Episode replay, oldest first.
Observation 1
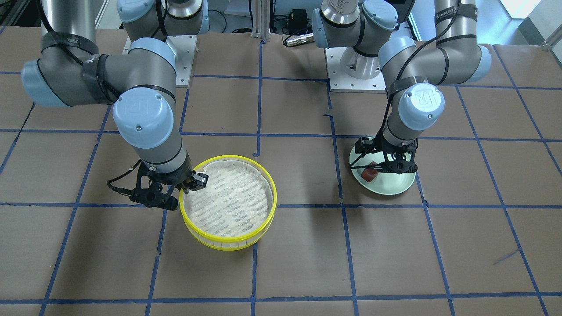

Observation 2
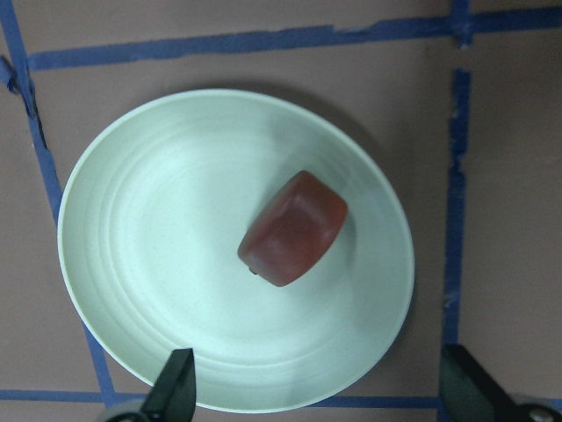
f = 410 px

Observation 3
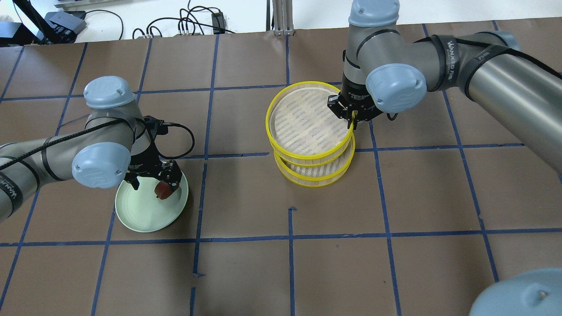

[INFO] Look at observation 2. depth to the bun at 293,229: 18.6 centimeters
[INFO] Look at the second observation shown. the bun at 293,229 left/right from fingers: 0.8 centimeters left
